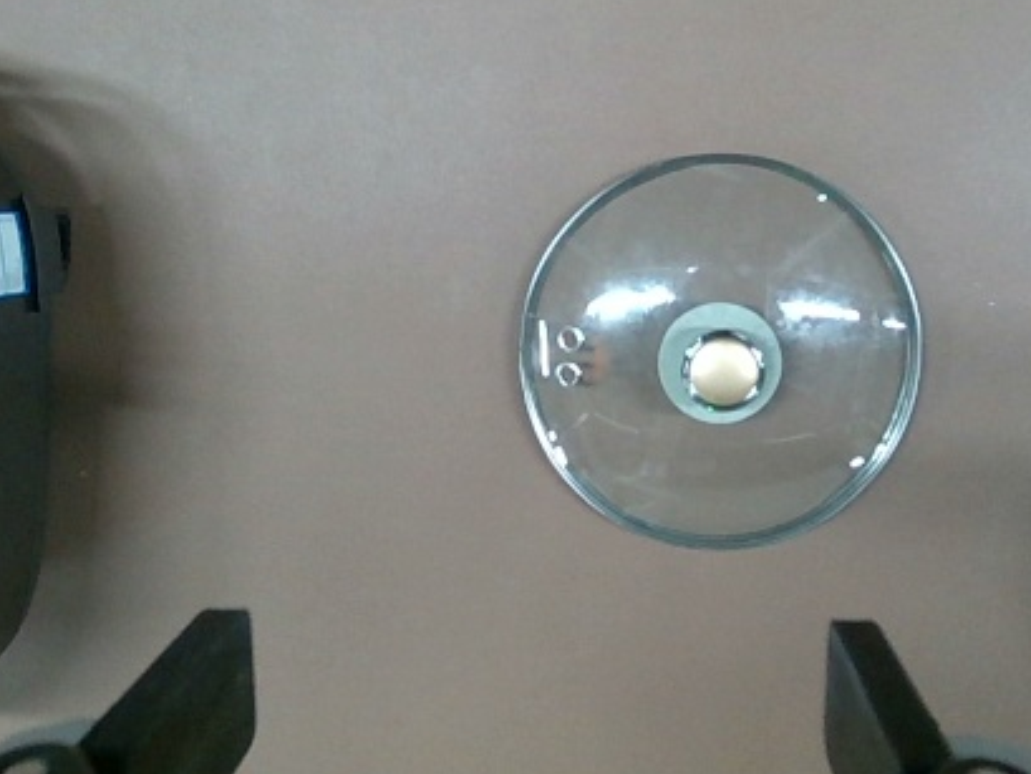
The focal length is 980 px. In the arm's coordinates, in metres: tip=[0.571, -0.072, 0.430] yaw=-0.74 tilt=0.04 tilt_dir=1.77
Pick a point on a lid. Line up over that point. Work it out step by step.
Lid: pixel (722, 318)
Going straight down, the gripper lands at: (612, 361)
Error right in the image ~ 0.064 m
Error up in the image ~ 0.028 m
Image right, in the arm's axes = (cos(yaw), sin(yaw)) = (cos(-0.74), sin(-0.74)) = (0.738, -0.674)
Image up, in the arm's axes = (-sin(yaw), cos(yaw)) = (0.674, 0.738)
Move = error right * image right + error up * image up = 0.064 * (0.738, -0.674) + 0.028 * (0.674, 0.738) = (0.066, -0.022) m
Goal = tip + move = (0.571, -0.072) + (0.066, -0.022) = (0.637, -0.094) m
Length of the move = sqrt(0.066**2 + (-0.022)**2) = 0.070 m
Lined up before the move (within 0.02 m)? 0.070 >= 0.02, so no
